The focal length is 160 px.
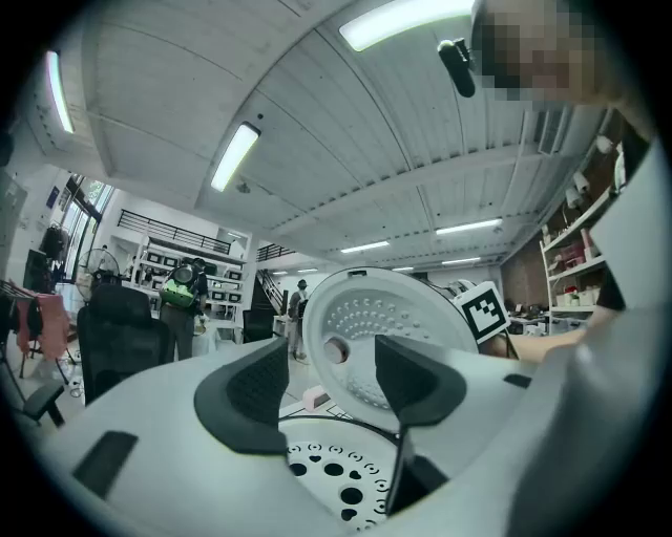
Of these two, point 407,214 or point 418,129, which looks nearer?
point 418,129

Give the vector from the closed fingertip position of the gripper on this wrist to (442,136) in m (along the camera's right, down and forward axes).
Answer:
(1.143, -1.398, 1.104)

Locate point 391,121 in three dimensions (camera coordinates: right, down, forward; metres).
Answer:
(0.552, -1.380, 1.177)

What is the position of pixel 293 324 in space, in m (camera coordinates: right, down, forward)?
(-0.868, 1.318, 3.193)

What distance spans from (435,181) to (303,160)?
5.920 ft

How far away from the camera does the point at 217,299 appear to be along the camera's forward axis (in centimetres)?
235.1

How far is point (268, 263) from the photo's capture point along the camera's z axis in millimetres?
5635

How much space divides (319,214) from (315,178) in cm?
73.7

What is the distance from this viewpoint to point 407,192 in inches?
85.61

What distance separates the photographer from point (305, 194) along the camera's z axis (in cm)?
241.7

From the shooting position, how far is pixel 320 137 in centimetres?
143.7

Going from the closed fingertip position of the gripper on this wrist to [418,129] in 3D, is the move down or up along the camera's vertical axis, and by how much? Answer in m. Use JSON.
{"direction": "up", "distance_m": 1.416}

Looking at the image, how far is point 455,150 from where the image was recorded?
132.7cm

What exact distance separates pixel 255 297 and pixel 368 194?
18.116 feet

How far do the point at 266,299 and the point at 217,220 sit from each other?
394.9 centimetres

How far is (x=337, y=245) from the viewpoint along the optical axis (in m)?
4.47

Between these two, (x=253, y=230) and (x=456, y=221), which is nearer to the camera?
(x=456, y=221)

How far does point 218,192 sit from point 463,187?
391.9cm

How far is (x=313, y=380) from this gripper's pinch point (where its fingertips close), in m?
2.53

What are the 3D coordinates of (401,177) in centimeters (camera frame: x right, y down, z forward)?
(88.5, -112.3, 184.2)

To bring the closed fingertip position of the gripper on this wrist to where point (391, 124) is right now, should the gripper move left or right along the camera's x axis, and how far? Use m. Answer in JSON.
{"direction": "right", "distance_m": 0.552}

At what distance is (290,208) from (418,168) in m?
2.18

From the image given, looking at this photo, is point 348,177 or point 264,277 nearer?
point 348,177

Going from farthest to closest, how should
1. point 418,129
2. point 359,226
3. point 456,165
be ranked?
point 359,226 > point 456,165 > point 418,129

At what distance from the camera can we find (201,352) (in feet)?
4.39

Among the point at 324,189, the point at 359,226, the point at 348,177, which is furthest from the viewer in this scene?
the point at 359,226

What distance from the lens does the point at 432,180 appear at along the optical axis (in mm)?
1681
